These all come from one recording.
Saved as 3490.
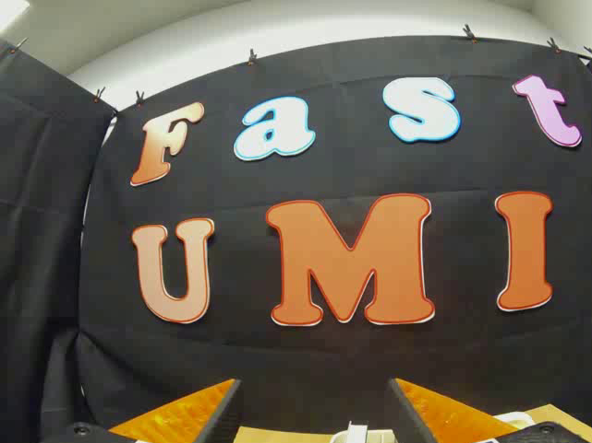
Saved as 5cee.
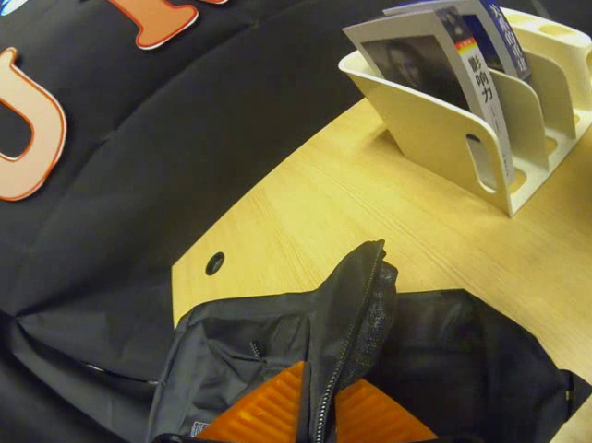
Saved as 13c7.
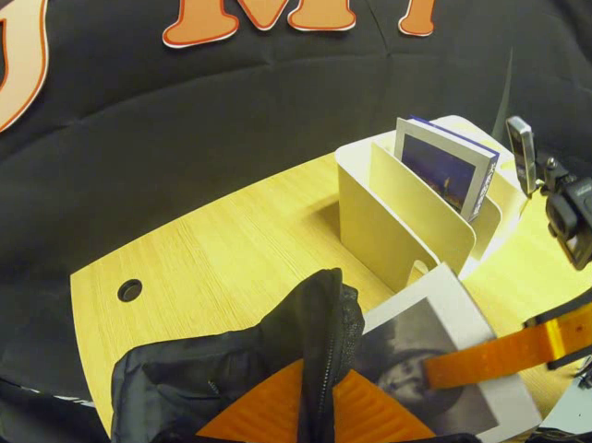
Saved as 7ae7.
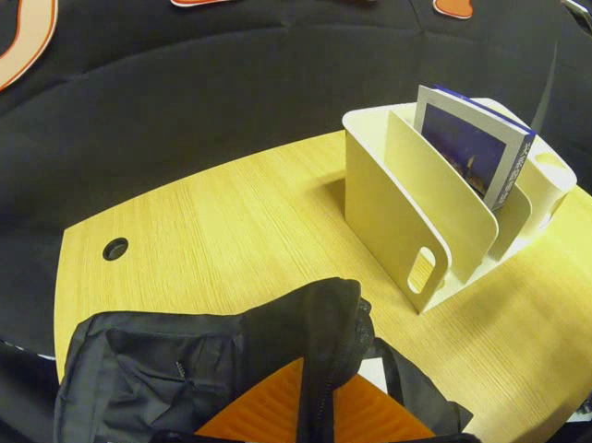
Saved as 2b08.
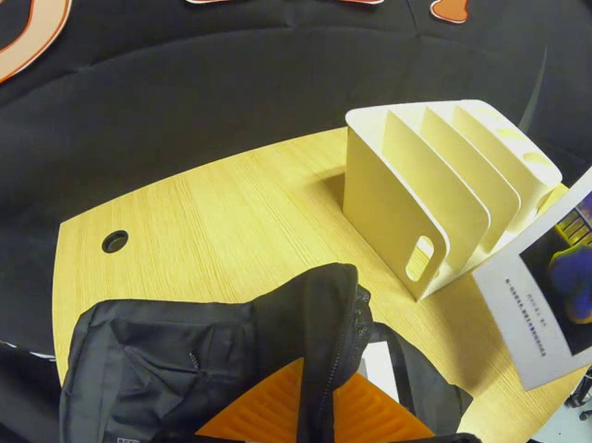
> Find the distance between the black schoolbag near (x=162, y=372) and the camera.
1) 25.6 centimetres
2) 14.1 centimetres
1
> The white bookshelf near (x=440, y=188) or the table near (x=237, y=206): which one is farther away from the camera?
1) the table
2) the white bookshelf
1
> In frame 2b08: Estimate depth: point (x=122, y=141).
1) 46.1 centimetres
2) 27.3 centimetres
1
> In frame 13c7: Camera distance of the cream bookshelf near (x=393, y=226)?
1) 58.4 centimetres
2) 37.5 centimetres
2
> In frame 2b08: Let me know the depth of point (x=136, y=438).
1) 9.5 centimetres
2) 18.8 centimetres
2
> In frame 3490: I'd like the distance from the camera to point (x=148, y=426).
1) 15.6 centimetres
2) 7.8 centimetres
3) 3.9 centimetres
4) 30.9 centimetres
2
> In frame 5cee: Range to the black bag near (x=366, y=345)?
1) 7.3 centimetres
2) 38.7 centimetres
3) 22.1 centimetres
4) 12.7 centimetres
4
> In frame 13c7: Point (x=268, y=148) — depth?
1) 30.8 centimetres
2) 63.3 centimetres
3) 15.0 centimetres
2
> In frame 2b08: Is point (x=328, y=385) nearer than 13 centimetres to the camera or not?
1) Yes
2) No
1
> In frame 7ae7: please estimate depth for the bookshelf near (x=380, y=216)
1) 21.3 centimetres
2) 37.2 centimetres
2
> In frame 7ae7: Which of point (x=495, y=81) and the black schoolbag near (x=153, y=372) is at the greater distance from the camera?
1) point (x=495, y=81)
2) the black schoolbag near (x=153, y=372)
1
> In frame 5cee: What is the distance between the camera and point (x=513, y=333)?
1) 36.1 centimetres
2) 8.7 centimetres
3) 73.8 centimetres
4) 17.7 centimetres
4
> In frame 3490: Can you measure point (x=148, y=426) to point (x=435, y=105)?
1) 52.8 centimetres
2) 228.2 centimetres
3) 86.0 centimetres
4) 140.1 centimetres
3
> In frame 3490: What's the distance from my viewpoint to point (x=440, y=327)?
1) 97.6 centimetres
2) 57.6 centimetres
2
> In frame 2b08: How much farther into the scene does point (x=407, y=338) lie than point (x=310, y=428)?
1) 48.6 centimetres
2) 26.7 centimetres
2
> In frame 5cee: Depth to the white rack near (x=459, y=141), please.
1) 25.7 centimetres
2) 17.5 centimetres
1
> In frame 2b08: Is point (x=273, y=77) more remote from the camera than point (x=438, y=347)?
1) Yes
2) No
1
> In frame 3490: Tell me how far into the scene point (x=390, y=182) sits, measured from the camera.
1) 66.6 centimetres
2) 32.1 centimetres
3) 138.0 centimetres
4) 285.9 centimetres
1
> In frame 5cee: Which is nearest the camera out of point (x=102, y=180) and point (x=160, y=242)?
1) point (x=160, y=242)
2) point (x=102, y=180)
2
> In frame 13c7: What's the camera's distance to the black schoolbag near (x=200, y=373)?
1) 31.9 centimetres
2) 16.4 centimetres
1
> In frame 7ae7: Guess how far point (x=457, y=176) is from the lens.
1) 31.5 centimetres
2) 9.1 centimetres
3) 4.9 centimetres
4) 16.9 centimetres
1
